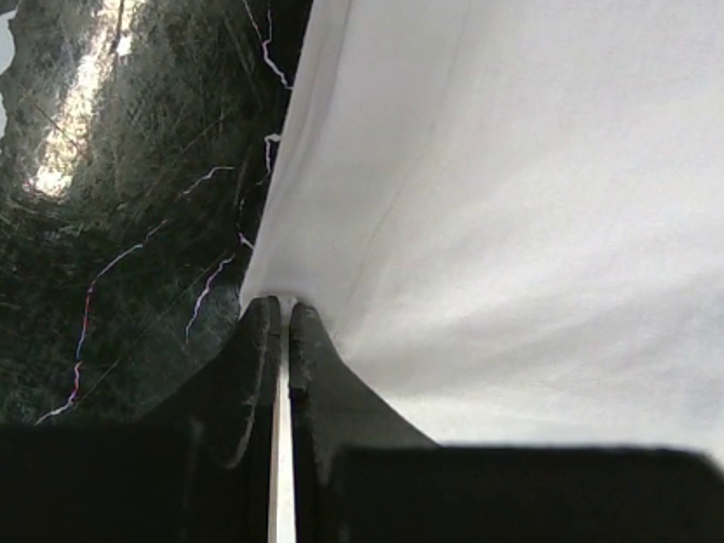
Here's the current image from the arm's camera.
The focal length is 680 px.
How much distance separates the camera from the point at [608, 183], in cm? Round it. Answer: Approximately 14 centimeters.
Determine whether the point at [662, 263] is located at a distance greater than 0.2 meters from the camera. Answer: No
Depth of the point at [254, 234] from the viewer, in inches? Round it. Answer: About 6 inches from the camera.
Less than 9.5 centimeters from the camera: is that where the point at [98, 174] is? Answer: No
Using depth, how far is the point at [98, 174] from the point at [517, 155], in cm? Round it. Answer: Roughly 9 centimeters.
